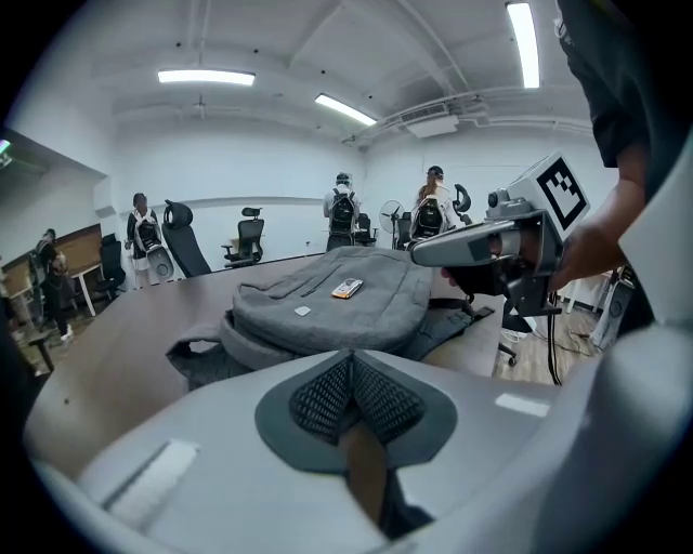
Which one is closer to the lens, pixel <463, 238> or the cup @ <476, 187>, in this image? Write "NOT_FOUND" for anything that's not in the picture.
NOT_FOUND
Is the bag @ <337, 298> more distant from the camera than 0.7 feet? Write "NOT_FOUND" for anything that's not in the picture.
Yes.
